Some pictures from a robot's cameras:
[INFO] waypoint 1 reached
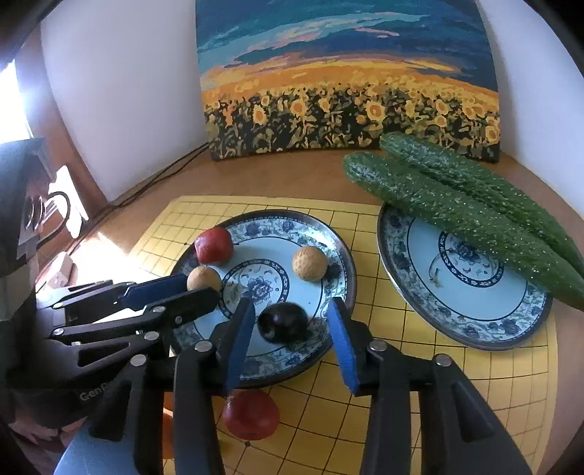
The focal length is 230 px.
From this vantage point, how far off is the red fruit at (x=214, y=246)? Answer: 16.6 cm
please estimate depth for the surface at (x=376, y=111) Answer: 25.9 cm
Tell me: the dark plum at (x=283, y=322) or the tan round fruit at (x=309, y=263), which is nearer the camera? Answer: the dark plum
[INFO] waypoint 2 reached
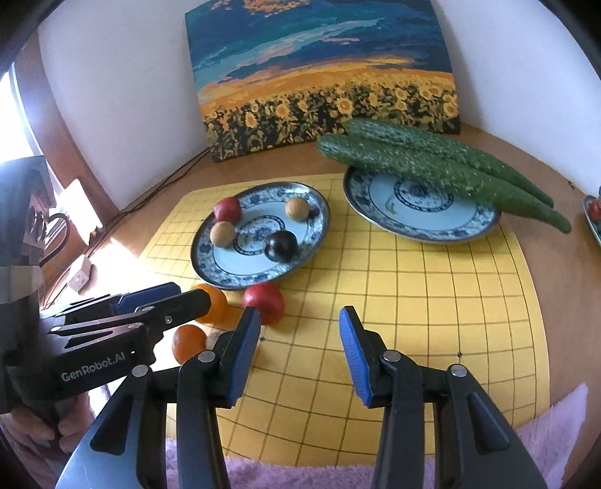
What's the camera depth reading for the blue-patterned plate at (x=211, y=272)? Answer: 20.5 cm
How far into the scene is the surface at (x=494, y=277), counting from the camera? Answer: 14.1 cm
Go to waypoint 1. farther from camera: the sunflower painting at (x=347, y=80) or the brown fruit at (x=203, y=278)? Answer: the sunflower painting
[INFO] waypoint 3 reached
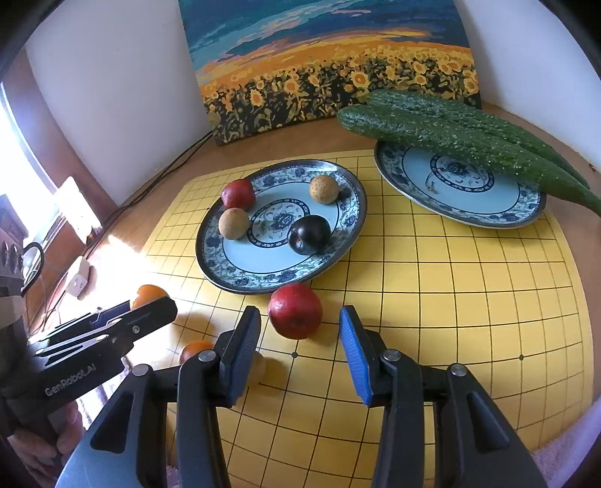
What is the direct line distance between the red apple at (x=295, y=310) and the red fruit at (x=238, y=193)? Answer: 12.6 cm
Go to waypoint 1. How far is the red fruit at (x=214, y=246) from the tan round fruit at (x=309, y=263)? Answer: 7.6 cm
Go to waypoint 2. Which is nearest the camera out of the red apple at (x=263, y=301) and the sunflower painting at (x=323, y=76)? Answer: the red apple
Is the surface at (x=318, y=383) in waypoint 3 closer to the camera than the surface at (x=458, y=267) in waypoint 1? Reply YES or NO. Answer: YES
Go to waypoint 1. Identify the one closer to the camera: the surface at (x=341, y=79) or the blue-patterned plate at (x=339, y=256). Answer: the blue-patterned plate at (x=339, y=256)
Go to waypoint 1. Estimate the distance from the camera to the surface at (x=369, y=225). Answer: 18.9 cm
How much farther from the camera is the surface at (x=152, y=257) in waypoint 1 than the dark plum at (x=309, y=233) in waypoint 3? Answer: 7.3 cm
